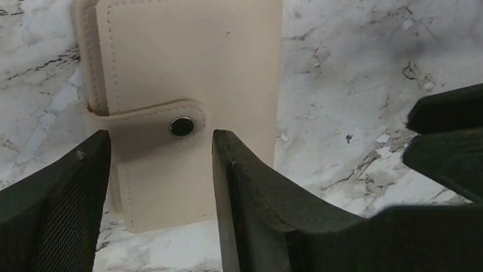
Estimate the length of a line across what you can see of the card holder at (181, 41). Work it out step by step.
True size ~ 7.8 cm
Edge pixels: (85, 115), (278, 94)
Apparent size = sqrt((278 - 85)**2 + (115 - 94)**2) = 194 px
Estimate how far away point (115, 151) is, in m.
0.159
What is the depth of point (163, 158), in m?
0.166
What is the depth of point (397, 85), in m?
0.216
